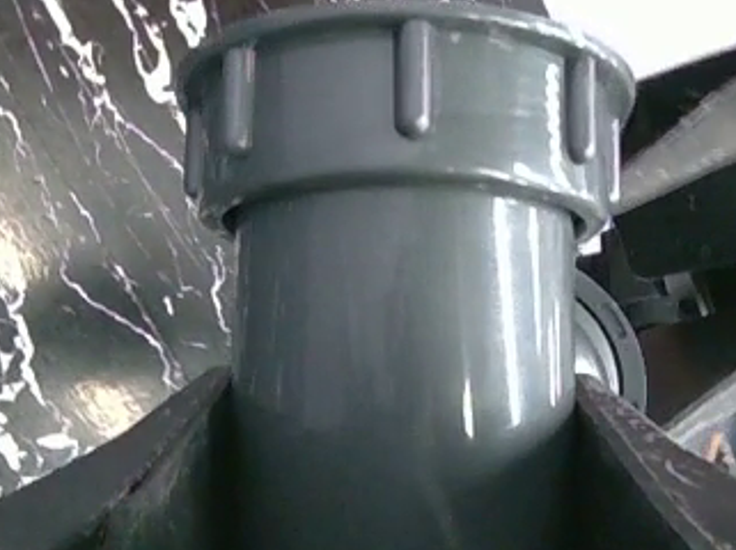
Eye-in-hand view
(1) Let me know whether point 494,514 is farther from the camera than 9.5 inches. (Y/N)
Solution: N
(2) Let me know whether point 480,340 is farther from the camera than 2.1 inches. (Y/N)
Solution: Y
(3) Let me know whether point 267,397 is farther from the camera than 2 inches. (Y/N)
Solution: Y
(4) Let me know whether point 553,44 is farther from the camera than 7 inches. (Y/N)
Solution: N
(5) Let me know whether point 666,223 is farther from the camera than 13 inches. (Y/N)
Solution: N
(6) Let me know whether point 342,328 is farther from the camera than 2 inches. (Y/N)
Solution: Y
